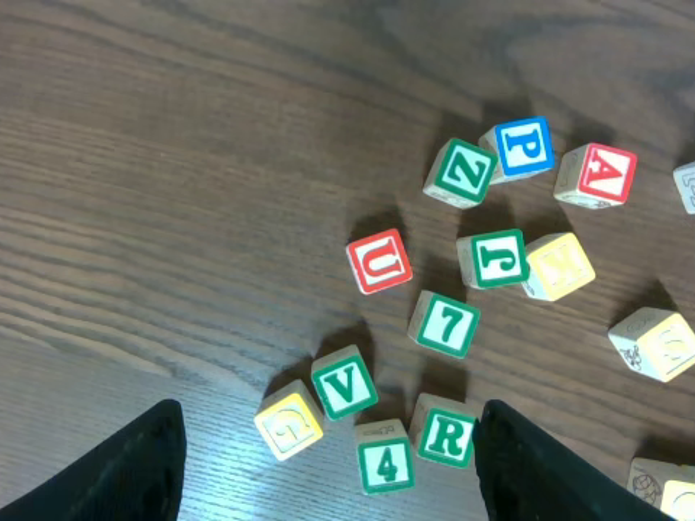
excess range of the surface at (x=372, y=96) relative to the surface at (x=145, y=494) - 22 cm
lens-to-surface at (x=618, y=427) distance - 30 cm
d(the surface at (x=203, y=394), the surface at (x=632, y=106)) - 33 cm
depth reading for the surface at (x=349, y=384) - 27 cm
the surface at (x=632, y=106) depth (from camera) - 30 cm
depth to the surface at (x=203, y=394) - 29 cm
